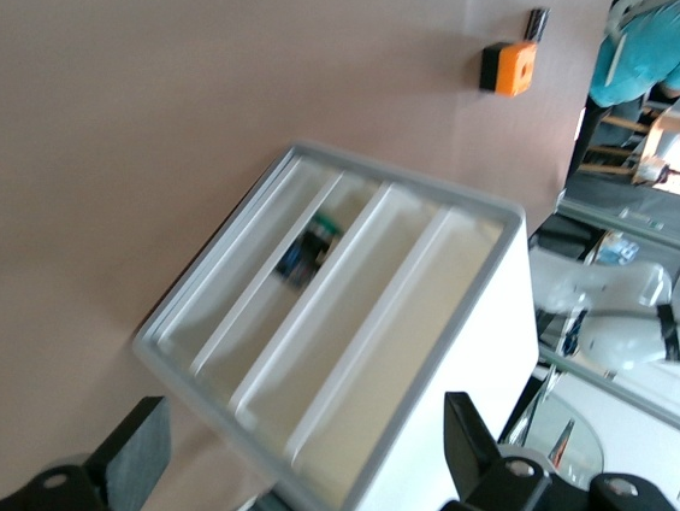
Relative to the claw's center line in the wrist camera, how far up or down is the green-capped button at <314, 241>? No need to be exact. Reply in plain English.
You need 21 mm up.
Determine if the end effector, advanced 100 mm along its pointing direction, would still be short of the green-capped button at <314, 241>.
Yes.
